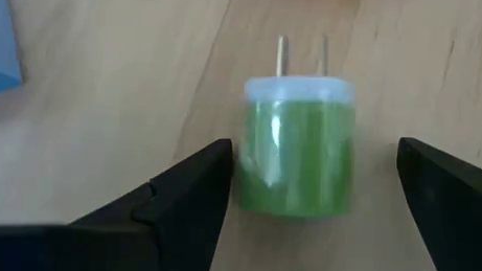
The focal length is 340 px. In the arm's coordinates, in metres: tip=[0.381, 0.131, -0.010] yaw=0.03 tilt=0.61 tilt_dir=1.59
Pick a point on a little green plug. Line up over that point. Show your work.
Little green plug: pixel (297, 144)
Where the gripper would land: (320, 154)
Gap right in the image ≈ -0.008 m
Gap up in the image ≈ 0.000 m
Image right, in the arm's axes = (cos(yaw), sin(yaw)) = (cos(0.03), sin(0.03)) = (1.000, 0.030)
Image up, in the arm's axes = (-sin(yaw), cos(yaw)) = (-0.030, 1.000)
Move = gap right × image right + gap up × image up = -0.008 × (1.000, 0.030) + 0.000 × (-0.030, 1.000) = (-0.008, 0.000) m
Goal = tip + move = (0.381, 0.131) + (-0.008, 0.000) = (0.373, 0.131) m
Length of the move = √((-0.008)² + 0.000²) = 0.008 m
Lined up before the move (within 0.02 m)? 0.008 < 0.02, so yes
